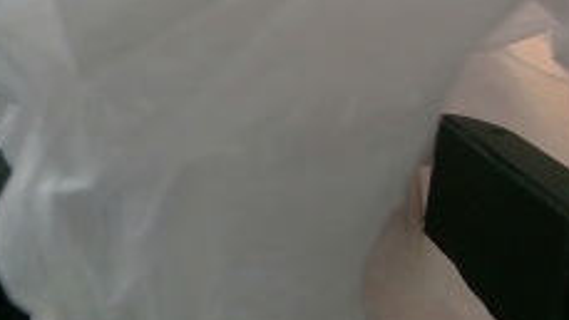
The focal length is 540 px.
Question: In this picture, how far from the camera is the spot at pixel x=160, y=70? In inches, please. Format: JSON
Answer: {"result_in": 3.1}

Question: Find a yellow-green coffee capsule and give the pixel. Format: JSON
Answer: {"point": null}

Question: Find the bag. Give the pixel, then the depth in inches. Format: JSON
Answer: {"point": [212, 68], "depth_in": 3.1}

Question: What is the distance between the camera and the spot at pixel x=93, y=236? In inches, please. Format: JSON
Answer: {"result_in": 2.8}

